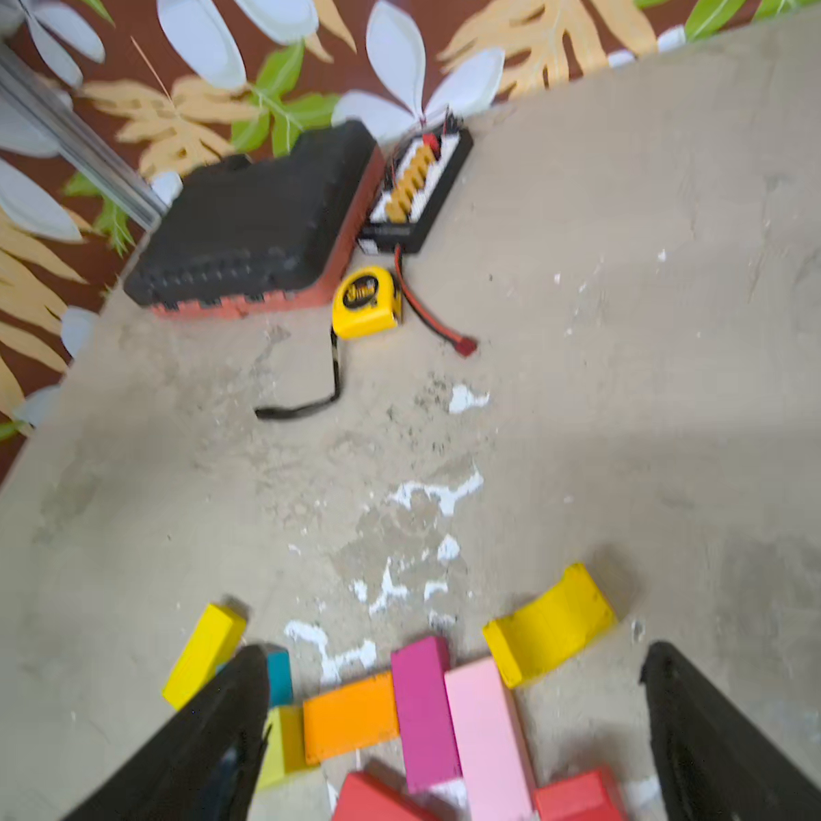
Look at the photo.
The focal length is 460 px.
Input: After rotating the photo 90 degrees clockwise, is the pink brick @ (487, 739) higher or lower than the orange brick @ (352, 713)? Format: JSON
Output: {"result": "lower"}
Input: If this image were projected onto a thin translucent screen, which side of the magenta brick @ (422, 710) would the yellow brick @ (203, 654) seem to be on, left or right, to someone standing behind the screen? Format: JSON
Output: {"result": "right"}
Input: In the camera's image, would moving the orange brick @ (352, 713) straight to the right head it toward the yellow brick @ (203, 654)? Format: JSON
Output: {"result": "no"}
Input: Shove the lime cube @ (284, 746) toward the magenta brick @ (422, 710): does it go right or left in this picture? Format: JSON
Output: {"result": "right"}
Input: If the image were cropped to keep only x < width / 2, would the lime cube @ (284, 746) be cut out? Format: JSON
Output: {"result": "no"}
